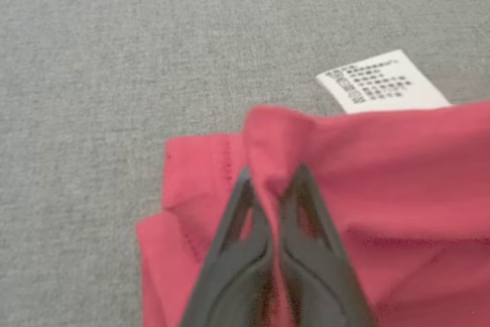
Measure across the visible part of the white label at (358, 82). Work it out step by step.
Real span ≈ 4.0 cm
Endpoints: (320, 85), (427, 78)
Apparent span = √((427 - 320)² + (85 - 78)²) = 107 px
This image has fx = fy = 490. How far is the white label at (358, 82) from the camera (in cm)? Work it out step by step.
Depth = focal length · real span / apparent span = 490 · 4.0 / 107 = 18.3 cm
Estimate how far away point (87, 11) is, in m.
0.218
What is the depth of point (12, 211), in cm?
14.5
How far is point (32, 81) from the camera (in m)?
0.183
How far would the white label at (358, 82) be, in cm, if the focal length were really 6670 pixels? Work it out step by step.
Depth = focal length · real span / apparent span = 6670 · 4.0 / 107 = 249.3 cm
